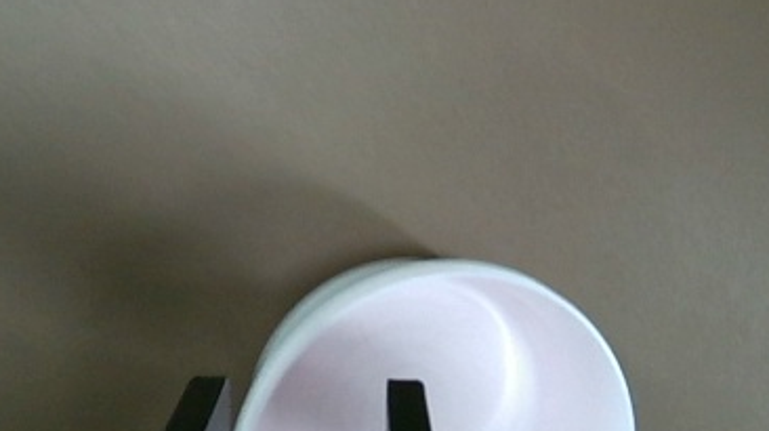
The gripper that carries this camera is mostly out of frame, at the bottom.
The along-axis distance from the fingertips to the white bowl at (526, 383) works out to 88 millimetres.
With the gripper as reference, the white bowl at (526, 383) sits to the right.
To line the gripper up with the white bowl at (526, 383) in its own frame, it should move 63 millimetres right and 29 millimetres down.
